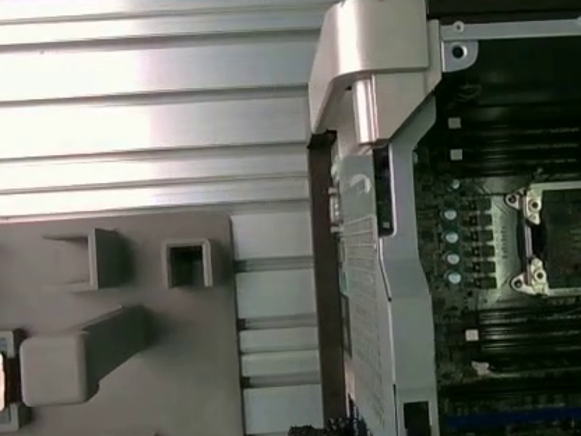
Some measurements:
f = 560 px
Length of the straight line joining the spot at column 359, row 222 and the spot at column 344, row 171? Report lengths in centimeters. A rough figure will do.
Roughly 5 cm.
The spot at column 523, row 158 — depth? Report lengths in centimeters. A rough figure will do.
Roughly 37 cm.
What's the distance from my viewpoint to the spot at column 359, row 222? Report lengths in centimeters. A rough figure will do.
Roughly 27 cm.
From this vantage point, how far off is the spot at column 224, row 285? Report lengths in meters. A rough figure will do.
Roughly 0.37 m.
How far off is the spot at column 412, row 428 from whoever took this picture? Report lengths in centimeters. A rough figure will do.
Roughly 21 cm.
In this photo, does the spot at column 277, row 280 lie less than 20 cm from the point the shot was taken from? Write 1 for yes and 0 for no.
0
